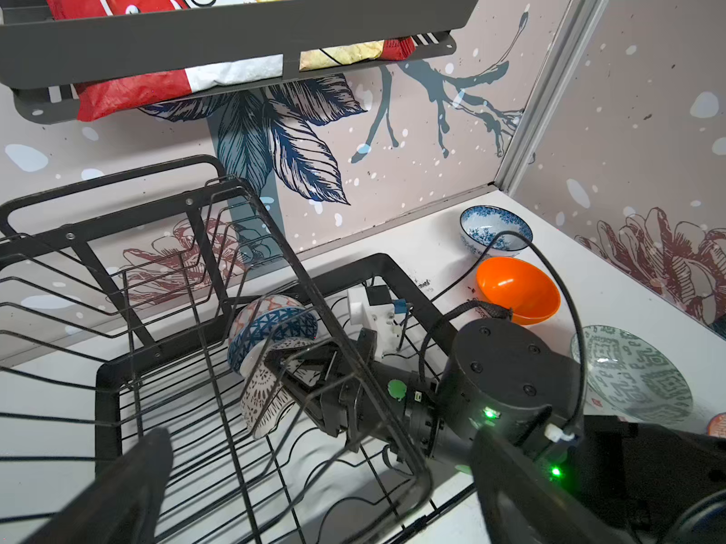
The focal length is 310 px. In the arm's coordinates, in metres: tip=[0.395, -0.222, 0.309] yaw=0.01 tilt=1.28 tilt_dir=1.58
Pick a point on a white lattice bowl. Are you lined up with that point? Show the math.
White lattice bowl: pixel (262, 404)
Spot straight below the gripper: below the picture
Offset right in the picture ≈ -0.054 m
Offset up in the picture ≈ 0.095 m
Picture right, in the arm's axes = (cos(yaw), sin(yaw)) = (cos(0.01), sin(0.01)) = (1.000, 0.010)
Picture up, in the arm's axes = (-sin(yaw), cos(yaw)) = (-0.010, 1.000)
Move = offset right · picture right + offset up · picture up = -0.054 · (1.000, 0.010) + 0.095 · (-0.010, 1.000) = (-0.055, 0.094) m
Target = tip + move = (0.395, -0.222) + (-0.055, 0.094) = (0.340, -0.128) m
Length of the move = √((-0.055)² + 0.094²) = 0.109 m
Lined up (within 0.02 m)? 0.109 ≥ 0.02, so no
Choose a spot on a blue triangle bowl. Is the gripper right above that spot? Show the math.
Blue triangle bowl: pixel (274, 330)
Spot straight below the gripper: below the picture
Offset right in the picture ≈ -0.046 m
Offset up in the picture ≈ 0.164 m
Picture right, in the arm's axes = (cos(yaw), sin(yaw)) = (cos(0.01), sin(0.01)) = (1.000, 0.010)
Picture up, in the arm's axes = (-sin(yaw), cos(yaw)) = (-0.010, 1.000)
Move = offset right · picture right + offset up · picture up = -0.046 · (1.000, 0.010) + 0.164 · (-0.010, 1.000) = (-0.048, 0.164) m
Target = tip + move = (0.395, -0.222) + (-0.048, 0.164) = (0.347, -0.058) m
Length of the move = √((-0.048)² + 0.164²) = 0.171 m
Lined up (within 0.02 m)? 0.171 ≥ 0.02, so no
